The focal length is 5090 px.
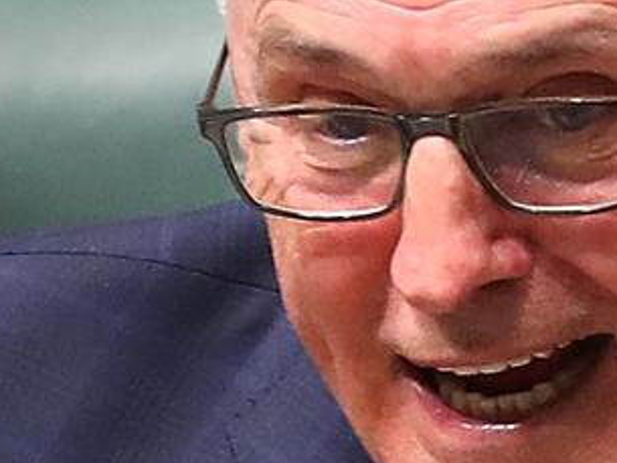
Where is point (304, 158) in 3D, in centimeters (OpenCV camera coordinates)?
(0, -3, 242)

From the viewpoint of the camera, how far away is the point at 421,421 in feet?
8.04

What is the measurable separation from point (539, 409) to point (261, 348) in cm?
61

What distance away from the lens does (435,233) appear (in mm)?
2287

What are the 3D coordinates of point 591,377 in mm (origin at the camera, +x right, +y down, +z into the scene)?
(133, 68, 2391)

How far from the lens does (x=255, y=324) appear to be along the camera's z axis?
300 cm

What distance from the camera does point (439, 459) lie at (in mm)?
2434

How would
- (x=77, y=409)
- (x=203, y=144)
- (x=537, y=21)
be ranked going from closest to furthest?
(x=537, y=21) → (x=77, y=409) → (x=203, y=144)

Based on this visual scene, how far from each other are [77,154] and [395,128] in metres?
1.78

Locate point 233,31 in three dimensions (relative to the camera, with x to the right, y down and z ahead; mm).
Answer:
(-37, -98, 2498)

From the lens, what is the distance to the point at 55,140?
4.08 meters

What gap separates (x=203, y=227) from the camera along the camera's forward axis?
307 centimetres

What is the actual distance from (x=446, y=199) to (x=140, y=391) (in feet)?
2.29

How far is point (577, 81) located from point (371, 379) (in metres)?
0.23

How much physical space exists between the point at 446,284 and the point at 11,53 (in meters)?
1.86

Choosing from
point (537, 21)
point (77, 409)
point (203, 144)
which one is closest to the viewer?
point (537, 21)

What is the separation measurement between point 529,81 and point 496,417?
19 cm

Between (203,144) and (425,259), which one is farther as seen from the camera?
(203,144)

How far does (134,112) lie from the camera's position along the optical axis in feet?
13.3

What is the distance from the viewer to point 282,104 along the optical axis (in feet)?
7.93

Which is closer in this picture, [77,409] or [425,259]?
[425,259]

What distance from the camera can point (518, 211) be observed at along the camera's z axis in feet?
7.55

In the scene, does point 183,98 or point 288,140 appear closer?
point 288,140
